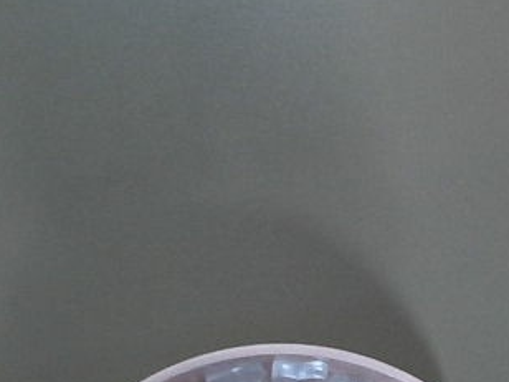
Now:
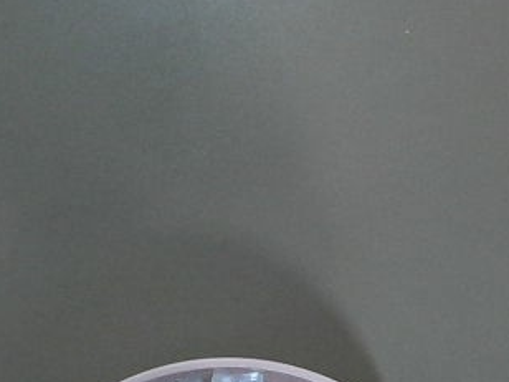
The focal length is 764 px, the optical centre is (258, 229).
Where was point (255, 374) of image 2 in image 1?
[319, 363]
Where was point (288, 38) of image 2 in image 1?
[364, 7]
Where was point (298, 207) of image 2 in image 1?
[364, 188]
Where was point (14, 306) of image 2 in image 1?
[58, 275]
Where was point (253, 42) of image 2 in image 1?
[326, 9]
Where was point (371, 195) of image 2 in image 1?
[443, 180]
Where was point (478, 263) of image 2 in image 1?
out of view
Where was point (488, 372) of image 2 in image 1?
out of view
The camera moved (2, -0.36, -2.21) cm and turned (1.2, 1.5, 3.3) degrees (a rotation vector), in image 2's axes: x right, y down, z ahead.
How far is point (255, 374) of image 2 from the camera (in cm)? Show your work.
Match in image 1: (319, 363)
Lens distortion: small
Corrected for the turn = (319, 363) rotated by (-1.2, -1.5, -3.3) degrees = (307, 376)
Parallax in x = 307 − 255 = 52 px
Pixels from centre = 307 − 258 = 49 px
Depth = (focal length × move right − pixels from centre × move ahead) ÷ parallax = (764 × 2 − 49 × (-2.21)) ÷ 52 = (1528 − (-108.29)) ÷ 52 = 1636.29 ÷ 52 = 31.5 cm
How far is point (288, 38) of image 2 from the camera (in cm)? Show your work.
Match in image 1: (364, 7)
Lens distortion: small
Corrected for the turn = (364, 7) rotated by (-1.2, -1.5, -3.3) degrees = (331, 20)
Parallax in x = 331 − 288 = 43 px
Pixels from centre = 331 − 258 = 73 px
Depth = (focal length × move right − pixels from centre × move ahead) ÷ parallax = (764 × 2 − 73 × (-2.21)) ÷ 43 = (1528 − (-161.33)) ÷ 43 = 1689.33 ÷ 43 = 39.3 cm
